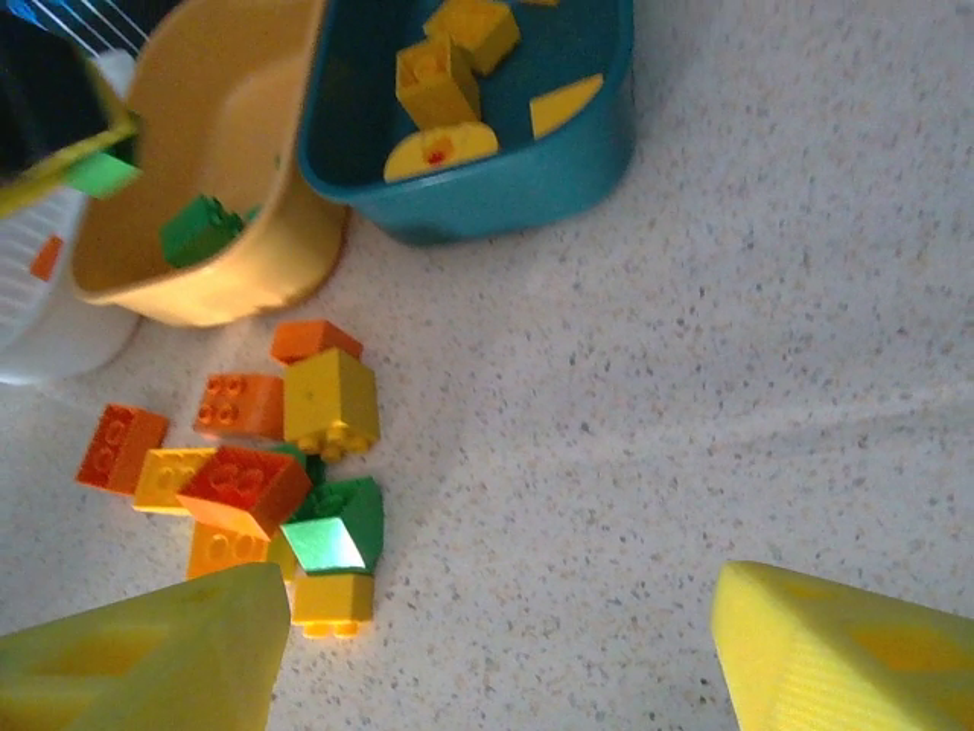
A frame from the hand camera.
Query: If the gripper needs to reach the green lego seen at column 332, row 533, does it go left or right from the camera's viewpoint?
Result: Left
Query: In a horizontally flipped copy of this image, which side of the yellow brick seen at column 168, row 471 would the green lego seen at column 332, row 533 be on, right or left?
Result: Left
Query: To put the yellow brick seen at column 168, row 471 dead centre, is aiming the camera a bit more to the right the correct fix?
Result: No
